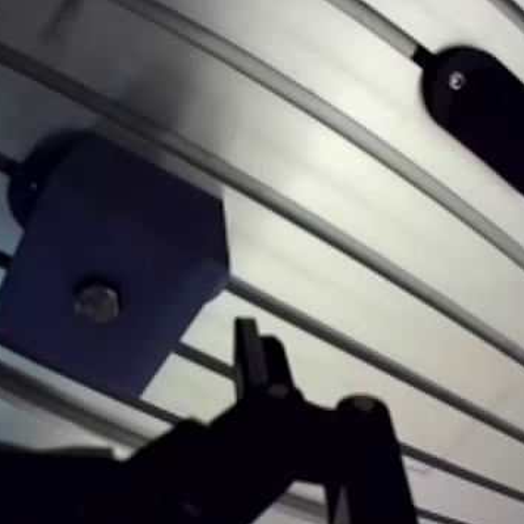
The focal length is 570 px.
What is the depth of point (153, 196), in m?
0.23
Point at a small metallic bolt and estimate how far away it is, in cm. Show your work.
Position in the image: (96, 296)
Opposite edges: (75, 303), (118, 303)
Apparent size = 118 - 75 = 43 px
Real size ~ 1.7 cm
Distance = focal length * real size / apparent size = 570 * 1.7 / 43 = 22.5 cm
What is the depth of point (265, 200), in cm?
28.3
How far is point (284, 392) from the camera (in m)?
0.12
